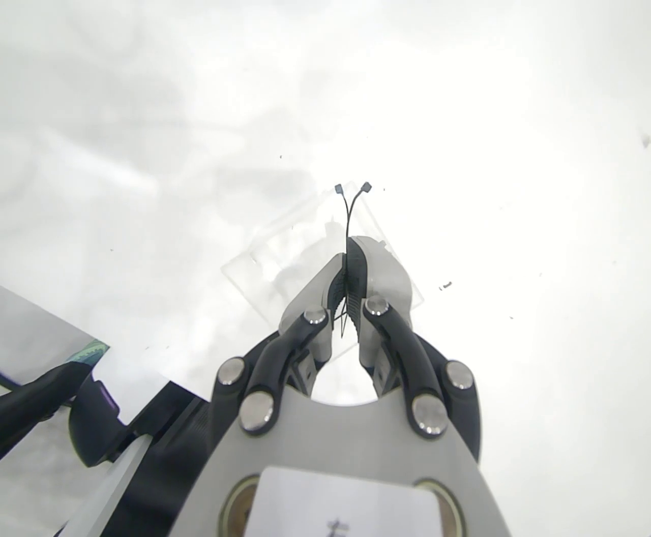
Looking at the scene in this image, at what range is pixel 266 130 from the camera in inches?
6.01

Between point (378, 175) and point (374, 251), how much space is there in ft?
0.27

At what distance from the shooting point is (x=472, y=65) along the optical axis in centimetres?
16.0

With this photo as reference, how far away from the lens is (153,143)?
14.6 centimetres

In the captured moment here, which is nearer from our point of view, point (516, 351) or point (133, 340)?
point (133, 340)

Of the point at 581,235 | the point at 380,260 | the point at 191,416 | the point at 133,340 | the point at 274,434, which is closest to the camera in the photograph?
the point at 274,434

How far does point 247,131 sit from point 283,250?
8.4 centimetres

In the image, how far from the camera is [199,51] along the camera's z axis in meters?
0.14

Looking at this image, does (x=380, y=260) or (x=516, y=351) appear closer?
(x=380, y=260)

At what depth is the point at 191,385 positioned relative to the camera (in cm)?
18.4

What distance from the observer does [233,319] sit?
0.18 meters

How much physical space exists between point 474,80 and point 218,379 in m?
0.23

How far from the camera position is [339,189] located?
0.17 metres

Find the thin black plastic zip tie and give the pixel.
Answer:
[348, 218]

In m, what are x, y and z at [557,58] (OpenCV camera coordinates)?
(0.157, -0.142, 0.167)

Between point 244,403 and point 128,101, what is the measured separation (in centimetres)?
18.9

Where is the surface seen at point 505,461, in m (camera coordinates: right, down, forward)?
(0.175, 0.230, 0.248)

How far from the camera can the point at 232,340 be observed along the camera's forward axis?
0.18 meters
